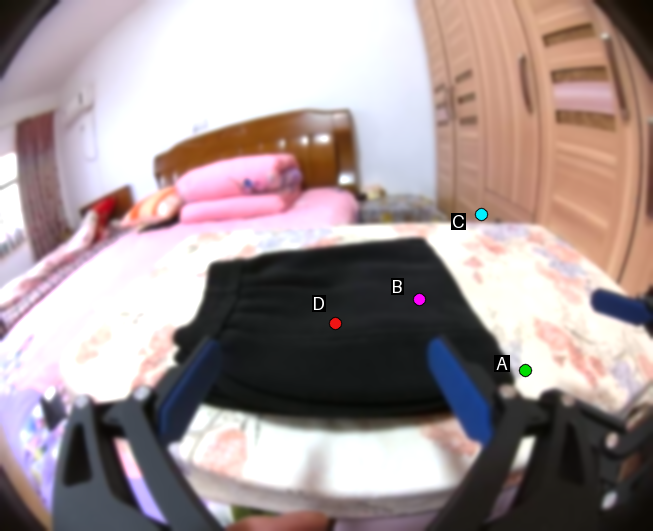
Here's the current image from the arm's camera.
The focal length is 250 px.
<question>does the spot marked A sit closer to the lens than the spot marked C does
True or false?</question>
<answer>true</answer>
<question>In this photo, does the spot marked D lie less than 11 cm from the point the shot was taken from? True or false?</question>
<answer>false</answer>
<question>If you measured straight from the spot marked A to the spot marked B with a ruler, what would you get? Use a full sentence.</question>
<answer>From the spot marked A to the spot marked B it is 15.2 cm.</answer>
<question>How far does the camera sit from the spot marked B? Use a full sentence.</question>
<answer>Seen from the camera, the spot marked B lies at a depth of 24.8 cm.</answer>
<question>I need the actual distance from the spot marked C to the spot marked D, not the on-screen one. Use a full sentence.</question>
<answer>The distance of the spot marked C from the spot marked D is about 110.7 cm.</answer>
